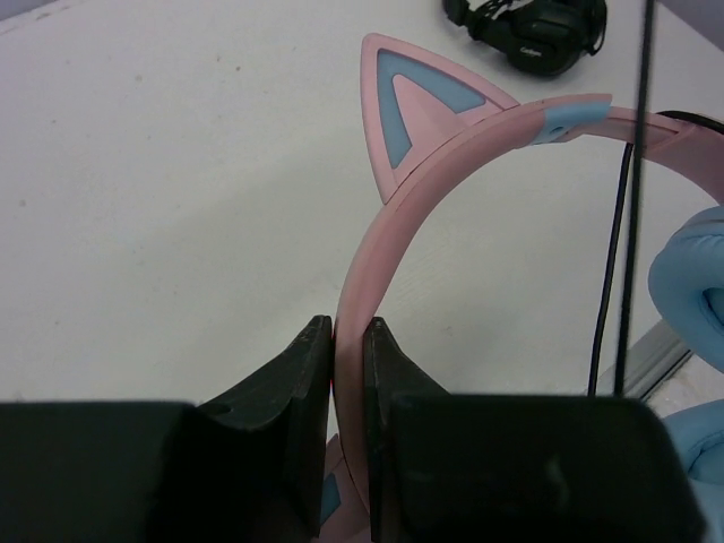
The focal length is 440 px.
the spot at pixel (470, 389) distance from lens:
0.384 metres.
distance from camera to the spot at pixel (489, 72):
0.521 metres.
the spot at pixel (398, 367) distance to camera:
0.097 metres.
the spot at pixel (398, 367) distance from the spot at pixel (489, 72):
0.518 metres.
